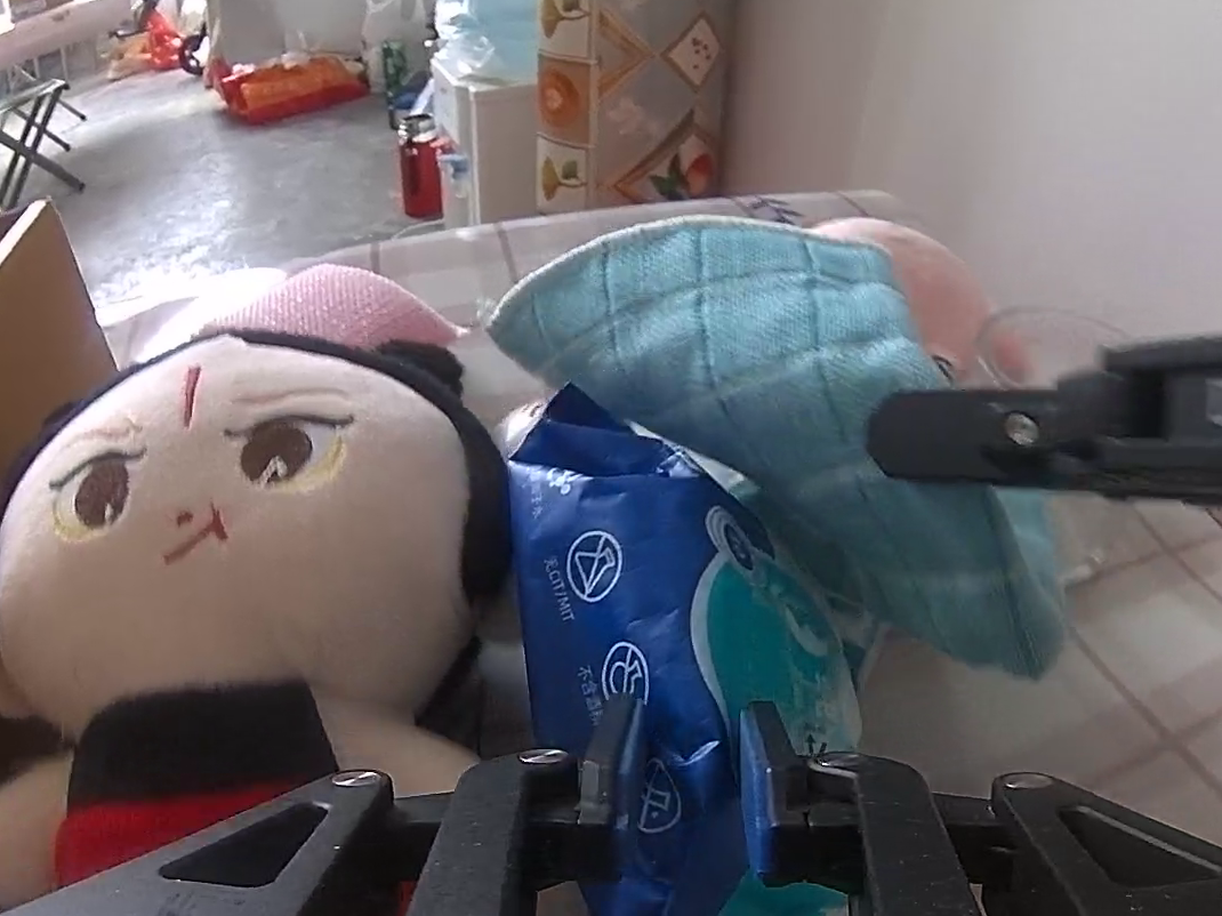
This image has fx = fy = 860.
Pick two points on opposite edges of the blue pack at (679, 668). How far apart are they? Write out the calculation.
Actual size ≈ 6.1 cm
Opposite edges: (528, 688), (841, 648)
Apparent size = √((841 - 528)² + (688 - 648)²) = 316 px
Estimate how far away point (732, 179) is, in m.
0.88
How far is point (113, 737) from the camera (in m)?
0.14
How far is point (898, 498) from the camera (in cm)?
17.4
